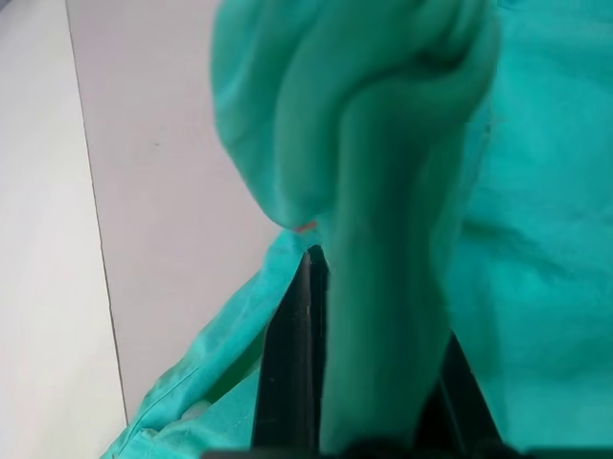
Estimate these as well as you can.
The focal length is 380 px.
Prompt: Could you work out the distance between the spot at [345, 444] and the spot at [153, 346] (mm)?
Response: Best guess: 205 mm.

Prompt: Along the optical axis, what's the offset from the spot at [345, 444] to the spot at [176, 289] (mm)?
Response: 178 mm.

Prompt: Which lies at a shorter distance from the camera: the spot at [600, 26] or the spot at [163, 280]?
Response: Pretty sure it's the spot at [600, 26].

